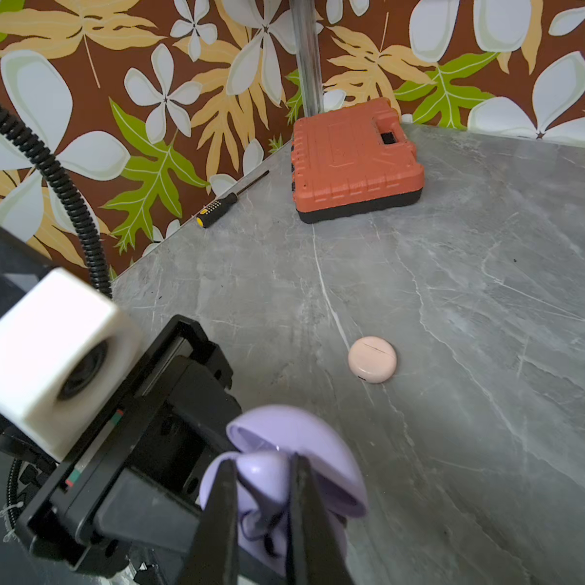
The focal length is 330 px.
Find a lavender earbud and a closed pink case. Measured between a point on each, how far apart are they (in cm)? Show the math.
Lavender earbud: at (263, 485), depth: about 8.6 cm
Closed pink case: at (372, 358), depth: about 35.1 cm
Difference across the image: about 12.6 cm
Depth difference = 35.1 - 8.6 = 26.5 cm
Straight-line distance = sqrt(difference across the image^2 + depth difference^2) = sqrt(12.6^2 + 26.5^2) = 29.3 cm
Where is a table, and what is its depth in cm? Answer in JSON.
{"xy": [548, 304], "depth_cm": 35.6}
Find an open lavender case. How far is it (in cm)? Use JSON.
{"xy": [324, 455], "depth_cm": 9.9}
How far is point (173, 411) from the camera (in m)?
0.137
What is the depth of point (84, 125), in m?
0.525
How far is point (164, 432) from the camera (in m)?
0.139
